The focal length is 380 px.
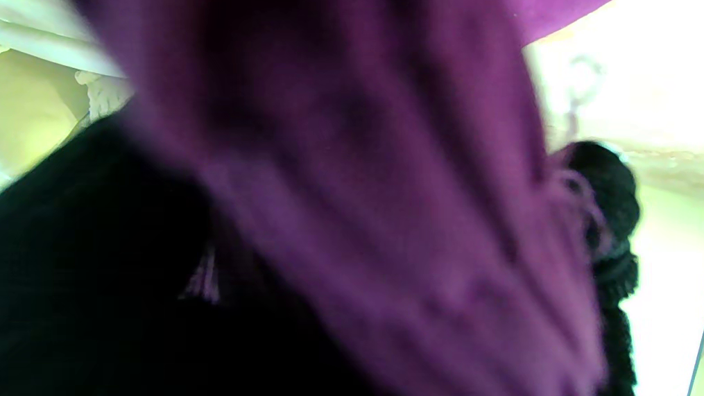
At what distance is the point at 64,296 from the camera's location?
2.30 inches

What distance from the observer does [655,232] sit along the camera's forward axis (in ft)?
1.512

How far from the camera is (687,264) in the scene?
45.2cm

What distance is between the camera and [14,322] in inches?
2.18

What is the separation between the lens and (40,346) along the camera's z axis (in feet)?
0.177

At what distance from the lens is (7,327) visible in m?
0.055

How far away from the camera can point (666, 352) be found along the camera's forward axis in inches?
18.03

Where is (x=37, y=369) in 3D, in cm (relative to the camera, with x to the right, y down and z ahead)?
(-4.2, 2.3, 5.2)

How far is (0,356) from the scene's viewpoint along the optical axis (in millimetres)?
53

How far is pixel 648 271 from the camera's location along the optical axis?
0.466 meters
